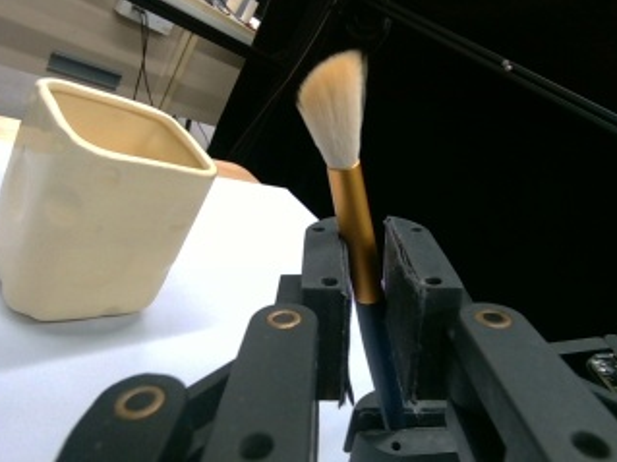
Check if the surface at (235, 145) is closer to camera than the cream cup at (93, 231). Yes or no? no
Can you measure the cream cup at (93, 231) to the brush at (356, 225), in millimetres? around 156 mm
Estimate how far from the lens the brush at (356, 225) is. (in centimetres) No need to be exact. around 10 cm
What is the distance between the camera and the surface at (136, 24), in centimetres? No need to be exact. around 137 cm
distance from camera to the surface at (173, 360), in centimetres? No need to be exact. around 25 cm
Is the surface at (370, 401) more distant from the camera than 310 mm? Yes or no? no
